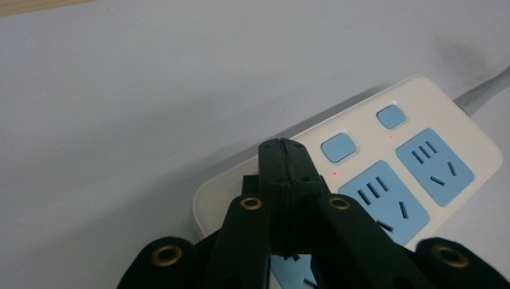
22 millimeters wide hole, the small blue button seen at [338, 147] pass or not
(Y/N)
Y
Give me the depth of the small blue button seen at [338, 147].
126 millimeters
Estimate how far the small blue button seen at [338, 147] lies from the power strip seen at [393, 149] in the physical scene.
31 millimeters
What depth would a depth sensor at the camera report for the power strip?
132 millimeters
